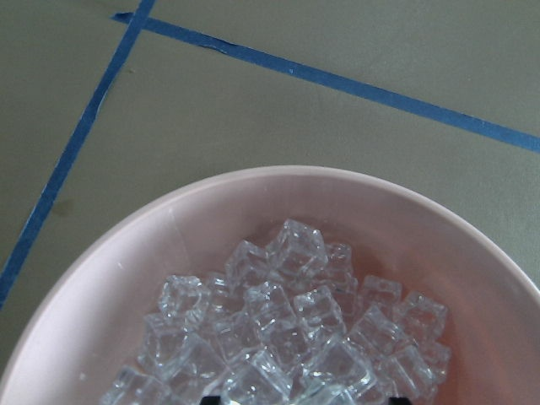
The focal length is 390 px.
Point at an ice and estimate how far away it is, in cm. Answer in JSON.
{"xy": [184, 297], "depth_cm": 19.1}
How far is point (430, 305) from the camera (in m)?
0.18
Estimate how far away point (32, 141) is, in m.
0.26
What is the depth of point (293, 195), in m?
0.16
